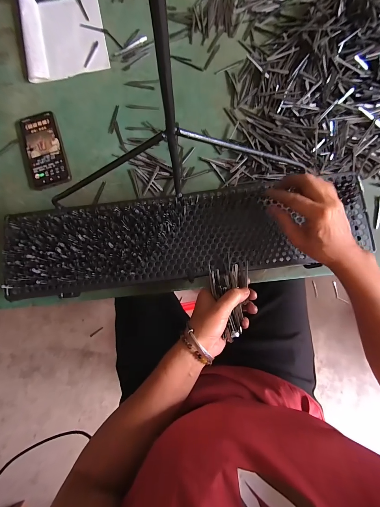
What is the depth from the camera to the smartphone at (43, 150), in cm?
46.0
